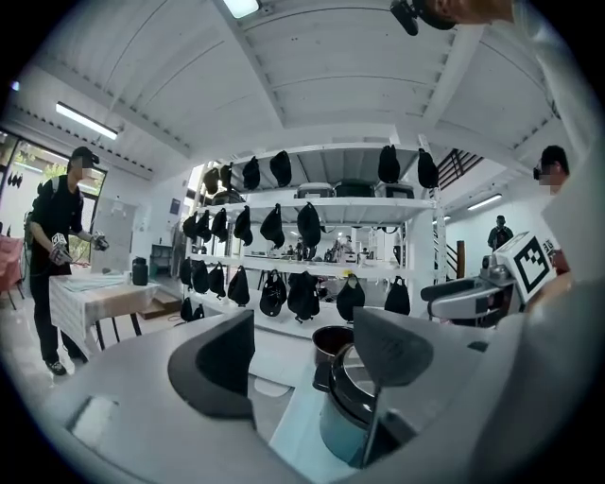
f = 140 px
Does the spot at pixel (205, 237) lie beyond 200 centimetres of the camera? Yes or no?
No.

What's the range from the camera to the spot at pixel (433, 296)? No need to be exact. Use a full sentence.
The picture puts the spot at pixel (433, 296) at a depth of 19 centimetres.

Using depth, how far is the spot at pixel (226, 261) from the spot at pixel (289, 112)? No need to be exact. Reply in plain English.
Straight-line distance, the spot at pixel (226, 261) to the spot at pixel (289, 112): 199 centimetres.

